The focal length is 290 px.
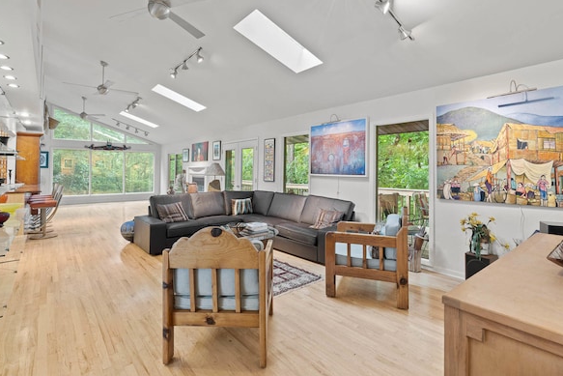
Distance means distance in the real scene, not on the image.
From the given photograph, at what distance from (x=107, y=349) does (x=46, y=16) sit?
4.49 m

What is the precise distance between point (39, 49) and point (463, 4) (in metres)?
4.48

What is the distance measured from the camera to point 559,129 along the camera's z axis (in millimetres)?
2768

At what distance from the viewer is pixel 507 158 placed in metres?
3.08

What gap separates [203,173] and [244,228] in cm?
499

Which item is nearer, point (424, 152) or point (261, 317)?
point (261, 317)

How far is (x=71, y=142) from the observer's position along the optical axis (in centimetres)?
1005

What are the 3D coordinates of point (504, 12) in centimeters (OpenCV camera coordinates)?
(192, -151, 243)

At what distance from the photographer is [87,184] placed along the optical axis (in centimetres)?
1035

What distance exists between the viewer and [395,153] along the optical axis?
420 cm

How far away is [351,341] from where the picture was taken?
2188mm

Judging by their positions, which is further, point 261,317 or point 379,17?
point 379,17

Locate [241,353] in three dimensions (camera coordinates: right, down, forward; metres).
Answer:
(-0.28, 1.17, 2.07)

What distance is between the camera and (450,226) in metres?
3.58

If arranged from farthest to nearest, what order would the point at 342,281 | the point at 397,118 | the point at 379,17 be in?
the point at 397,118, the point at 342,281, the point at 379,17

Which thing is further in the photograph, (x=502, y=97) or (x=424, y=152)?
(x=424, y=152)

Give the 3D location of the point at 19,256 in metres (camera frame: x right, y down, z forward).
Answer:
(-3.77, 0.98, 4.16)

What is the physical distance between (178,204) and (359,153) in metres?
3.18

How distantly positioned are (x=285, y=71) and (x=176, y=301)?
3.43 meters

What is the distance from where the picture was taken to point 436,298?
2.94 metres

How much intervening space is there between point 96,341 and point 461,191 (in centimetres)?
393

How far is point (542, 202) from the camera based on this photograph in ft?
9.54

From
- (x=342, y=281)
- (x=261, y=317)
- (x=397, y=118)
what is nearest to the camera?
(x=261, y=317)
